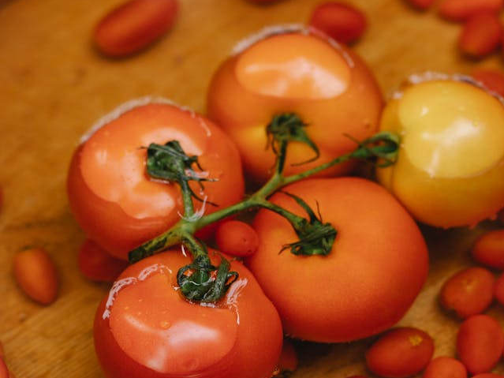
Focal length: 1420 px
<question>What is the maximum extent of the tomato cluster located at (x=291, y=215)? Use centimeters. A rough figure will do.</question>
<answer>16 cm.</answer>
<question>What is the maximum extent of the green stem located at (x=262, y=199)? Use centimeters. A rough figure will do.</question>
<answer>10 cm.</answer>
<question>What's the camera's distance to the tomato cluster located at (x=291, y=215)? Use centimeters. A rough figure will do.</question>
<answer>49 cm.</answer>
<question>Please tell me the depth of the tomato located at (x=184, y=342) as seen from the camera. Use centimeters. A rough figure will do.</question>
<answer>48 cm.</answer>
